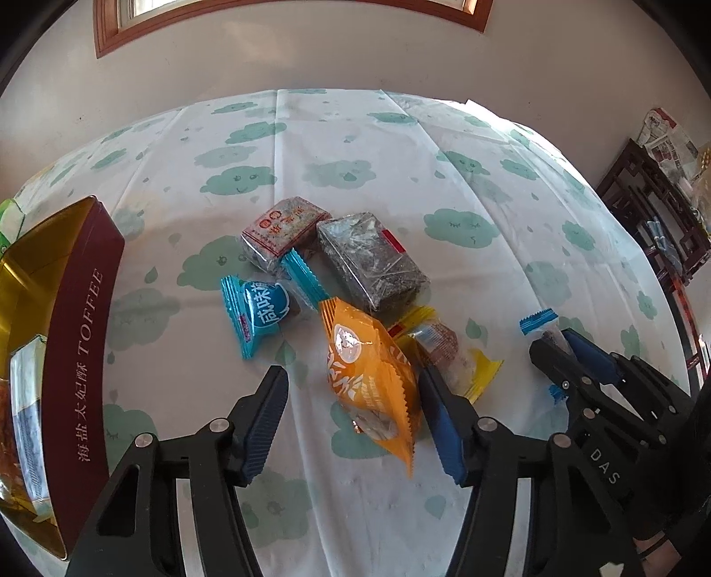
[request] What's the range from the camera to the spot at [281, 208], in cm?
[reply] 16
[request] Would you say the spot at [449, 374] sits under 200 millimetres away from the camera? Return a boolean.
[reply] True
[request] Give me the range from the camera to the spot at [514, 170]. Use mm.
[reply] 284
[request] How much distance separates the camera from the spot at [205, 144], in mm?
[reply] 236
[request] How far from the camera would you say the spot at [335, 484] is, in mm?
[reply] 108
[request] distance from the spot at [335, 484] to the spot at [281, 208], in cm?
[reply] 15
